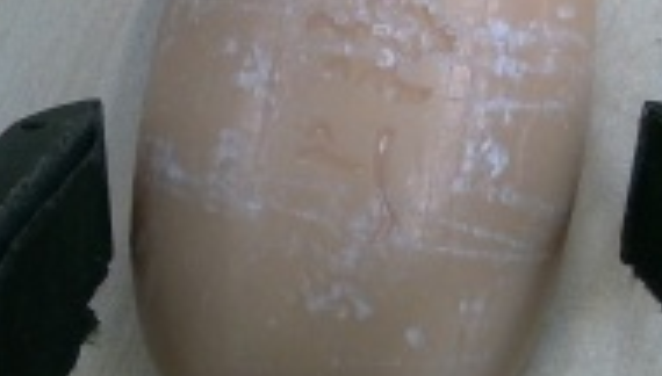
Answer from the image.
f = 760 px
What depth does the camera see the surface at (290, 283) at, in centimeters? 9.2
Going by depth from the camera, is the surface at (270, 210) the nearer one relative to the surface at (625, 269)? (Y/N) Y
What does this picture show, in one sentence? A close-up of a tan, rounded object, probably a bar of soap, lies on a pale surface between two black gripper fingers.
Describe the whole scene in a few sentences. A smooth, rounded tan object that looks like a bar of soap fills the middle of the view, resting on a pale surface. Its top has whitish smears, streaks and a few wet-looking marks. A dark gripper finger is visible on either side of it.
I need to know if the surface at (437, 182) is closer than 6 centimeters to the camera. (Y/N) N
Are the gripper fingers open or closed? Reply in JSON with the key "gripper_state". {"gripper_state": "open"}
